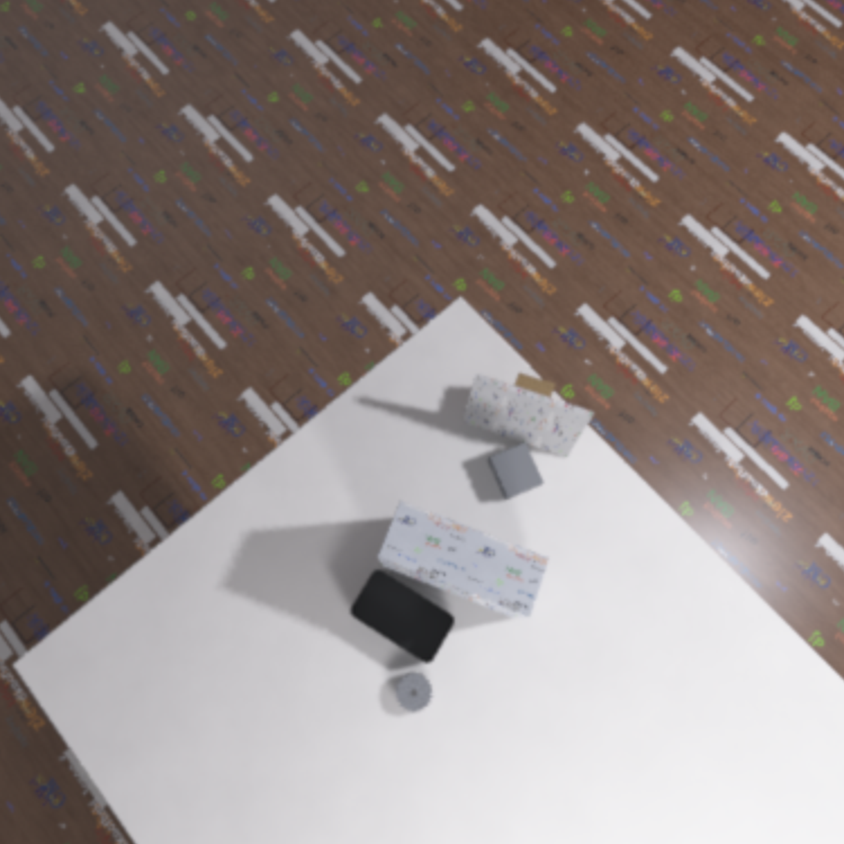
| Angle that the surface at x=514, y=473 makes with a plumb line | 89 degrees |
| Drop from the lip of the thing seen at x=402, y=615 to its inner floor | 27 mm |
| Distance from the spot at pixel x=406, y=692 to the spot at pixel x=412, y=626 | 73 mm |
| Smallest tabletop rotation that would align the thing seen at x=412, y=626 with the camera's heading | 61 degrees |
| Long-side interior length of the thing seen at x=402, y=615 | 109 mm |
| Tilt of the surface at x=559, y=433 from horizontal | 75 degrees |
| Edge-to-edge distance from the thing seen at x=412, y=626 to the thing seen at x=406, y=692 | 13 mm |
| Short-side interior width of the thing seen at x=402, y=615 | 59 mm |
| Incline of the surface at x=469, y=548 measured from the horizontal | 0 degrees |
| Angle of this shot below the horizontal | 74 degrees |
